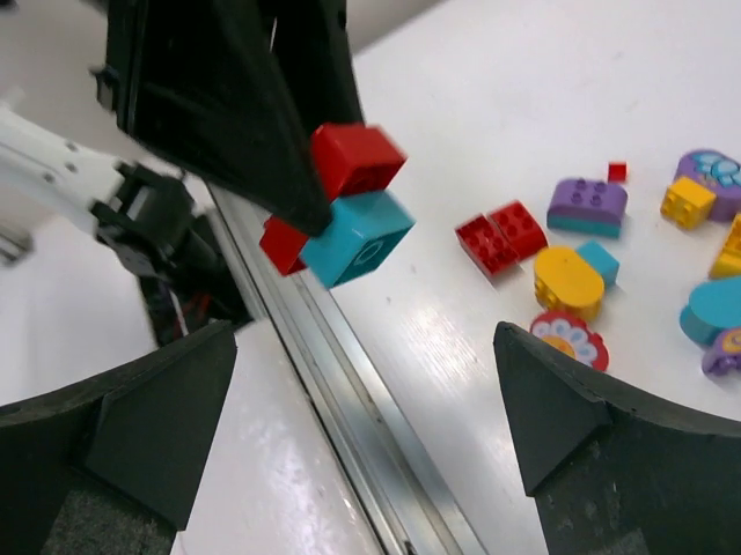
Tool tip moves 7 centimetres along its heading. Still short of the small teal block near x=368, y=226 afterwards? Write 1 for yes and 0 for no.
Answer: 0
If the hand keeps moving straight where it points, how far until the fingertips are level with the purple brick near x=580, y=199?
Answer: 22 centimetres.
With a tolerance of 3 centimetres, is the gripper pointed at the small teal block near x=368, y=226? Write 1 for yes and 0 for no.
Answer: 1
